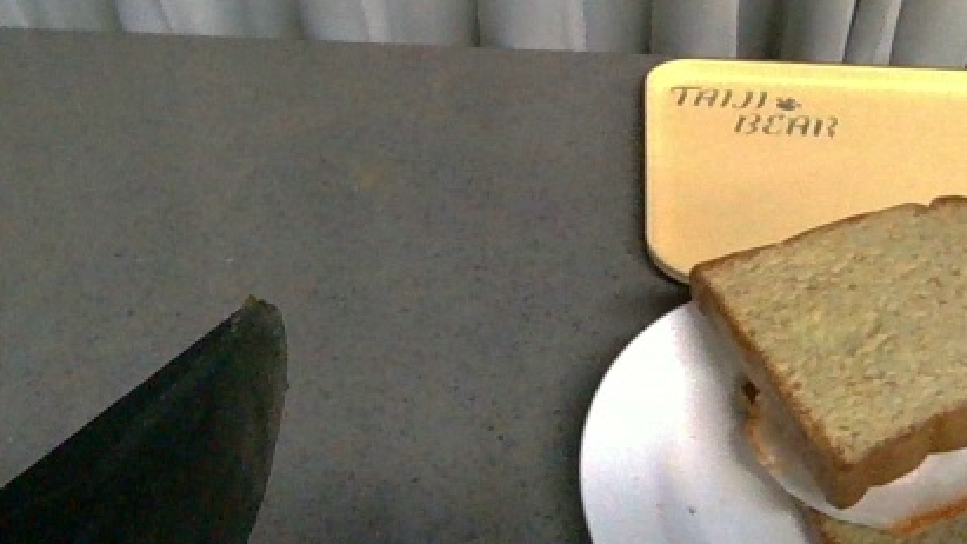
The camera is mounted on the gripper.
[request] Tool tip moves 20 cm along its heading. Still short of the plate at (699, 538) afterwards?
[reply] no
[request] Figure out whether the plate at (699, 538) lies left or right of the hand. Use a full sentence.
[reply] Aligning the TCP with the plate at (699, 538) requires a shift to the right.
